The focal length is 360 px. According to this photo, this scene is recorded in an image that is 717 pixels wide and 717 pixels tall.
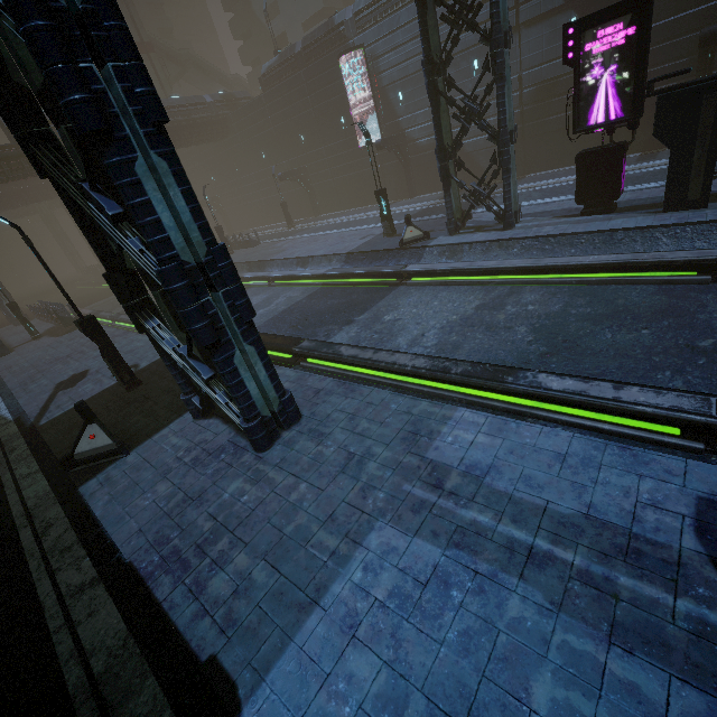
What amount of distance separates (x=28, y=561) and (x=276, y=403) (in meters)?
4.85

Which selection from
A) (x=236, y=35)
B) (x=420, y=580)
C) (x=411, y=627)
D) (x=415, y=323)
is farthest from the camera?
(x=236, y=35)

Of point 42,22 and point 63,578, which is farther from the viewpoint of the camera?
point 63,578

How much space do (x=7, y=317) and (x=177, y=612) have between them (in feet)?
128

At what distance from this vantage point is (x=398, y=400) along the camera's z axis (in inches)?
281

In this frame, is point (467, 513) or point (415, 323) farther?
point (415, 323)

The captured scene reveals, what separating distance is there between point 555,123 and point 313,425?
2626cm

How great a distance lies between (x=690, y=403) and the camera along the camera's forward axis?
18.4ft

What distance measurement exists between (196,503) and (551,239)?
1393 centimetres

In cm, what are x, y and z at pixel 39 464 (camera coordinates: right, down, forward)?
(-788, 262, 886)

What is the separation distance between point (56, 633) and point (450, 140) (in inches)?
732

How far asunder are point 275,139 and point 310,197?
23.2 feet

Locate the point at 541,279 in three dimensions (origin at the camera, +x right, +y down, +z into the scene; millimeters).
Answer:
(6223, -2683, 12180)

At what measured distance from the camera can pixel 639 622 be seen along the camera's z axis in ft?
10.8

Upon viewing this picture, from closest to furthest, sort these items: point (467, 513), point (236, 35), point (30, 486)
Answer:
point (467, 513) < point (30, 486) < point (236, 35)

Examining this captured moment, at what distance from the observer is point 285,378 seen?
9.23m

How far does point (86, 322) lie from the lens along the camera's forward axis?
1012 cm

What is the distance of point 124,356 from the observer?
571 inches

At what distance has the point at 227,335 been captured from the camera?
599cm

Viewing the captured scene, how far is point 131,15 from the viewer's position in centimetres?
4069

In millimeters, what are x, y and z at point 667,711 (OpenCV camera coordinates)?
(2413, 2763, 2803)

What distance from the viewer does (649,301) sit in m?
9.65

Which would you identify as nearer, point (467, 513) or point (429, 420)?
point (467, 513)
